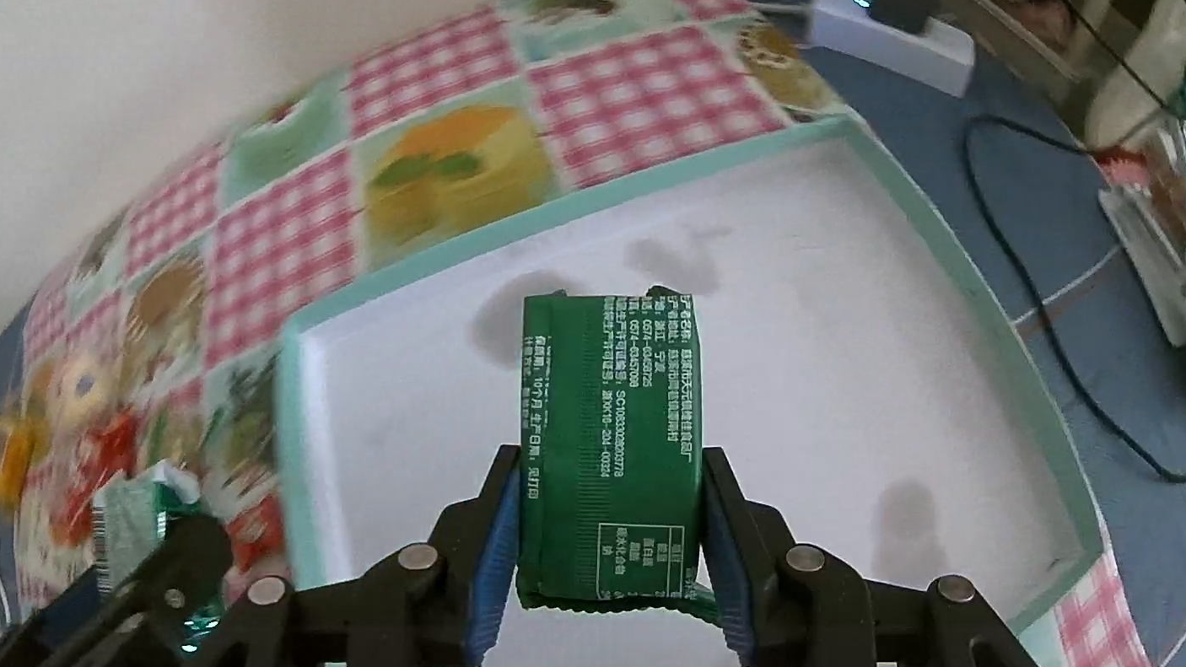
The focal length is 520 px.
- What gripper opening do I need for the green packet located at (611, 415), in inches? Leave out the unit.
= 1.4
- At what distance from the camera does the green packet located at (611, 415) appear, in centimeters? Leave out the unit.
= 10.5
